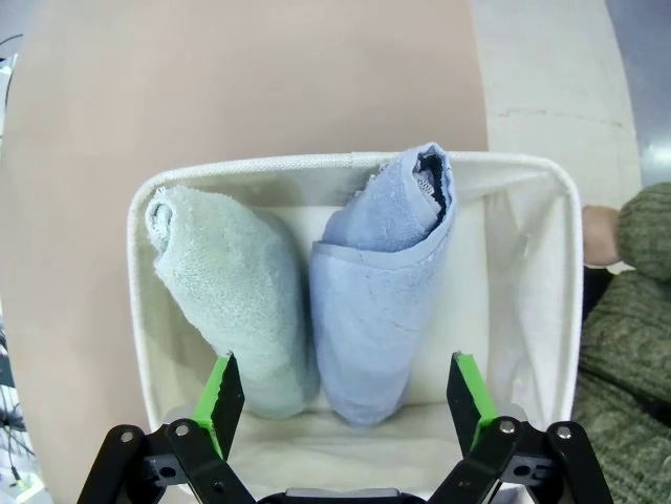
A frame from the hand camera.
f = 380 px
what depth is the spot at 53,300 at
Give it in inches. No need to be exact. about 14 inches
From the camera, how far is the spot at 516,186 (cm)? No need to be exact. about 25 centimetres
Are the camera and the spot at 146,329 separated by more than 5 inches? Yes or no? yes
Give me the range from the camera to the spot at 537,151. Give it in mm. about 1194 millimetres
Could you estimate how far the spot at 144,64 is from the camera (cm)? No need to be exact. about 34 centimetres
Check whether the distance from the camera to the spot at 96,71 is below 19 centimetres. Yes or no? no
